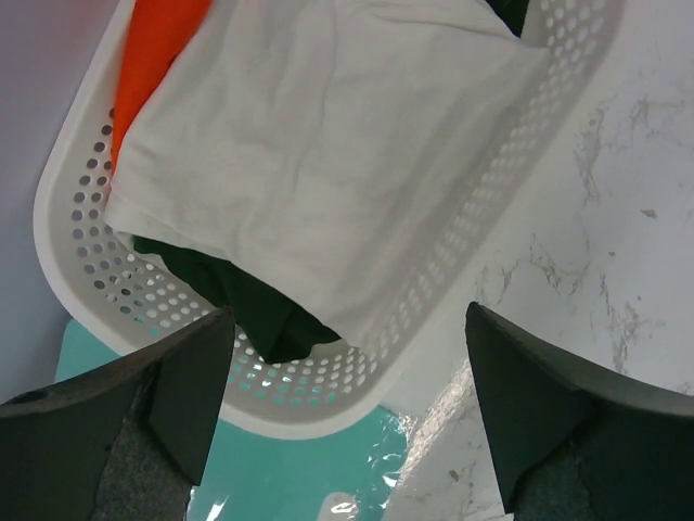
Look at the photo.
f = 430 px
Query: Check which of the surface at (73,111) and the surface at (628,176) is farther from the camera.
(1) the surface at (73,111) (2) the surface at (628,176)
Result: (2)
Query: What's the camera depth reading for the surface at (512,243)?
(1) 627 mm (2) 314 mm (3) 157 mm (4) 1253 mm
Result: (2)
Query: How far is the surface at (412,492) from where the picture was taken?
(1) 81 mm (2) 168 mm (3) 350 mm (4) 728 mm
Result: (3)
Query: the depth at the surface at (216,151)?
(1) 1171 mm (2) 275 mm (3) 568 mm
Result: (2)
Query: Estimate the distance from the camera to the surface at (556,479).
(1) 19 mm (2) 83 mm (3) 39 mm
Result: (2)
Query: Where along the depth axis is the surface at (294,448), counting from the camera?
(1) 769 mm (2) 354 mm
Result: (2)
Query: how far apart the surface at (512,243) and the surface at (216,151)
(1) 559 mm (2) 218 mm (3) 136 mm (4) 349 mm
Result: (2)
